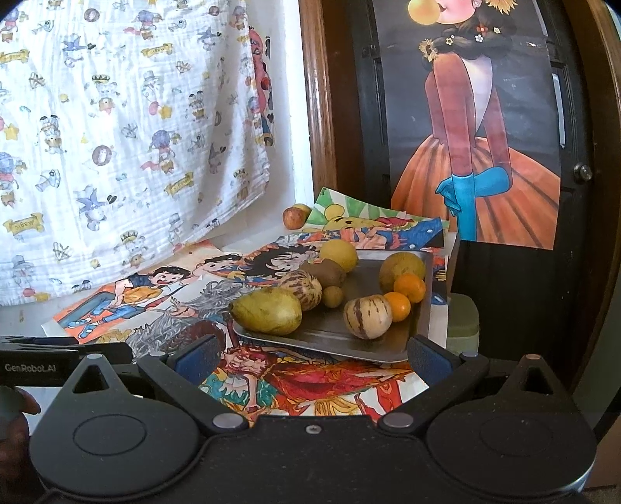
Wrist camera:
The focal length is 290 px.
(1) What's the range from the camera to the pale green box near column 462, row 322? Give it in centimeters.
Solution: 73.9 cm
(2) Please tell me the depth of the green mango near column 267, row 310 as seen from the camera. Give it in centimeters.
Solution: 27.9 cm
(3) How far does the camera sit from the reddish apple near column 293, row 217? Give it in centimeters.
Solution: 76.6 cm
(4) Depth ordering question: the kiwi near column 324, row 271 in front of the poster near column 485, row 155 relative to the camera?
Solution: yes
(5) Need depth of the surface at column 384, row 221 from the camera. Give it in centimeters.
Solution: 75.3 cm
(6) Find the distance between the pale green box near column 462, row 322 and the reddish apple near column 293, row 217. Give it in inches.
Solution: 22.0 in
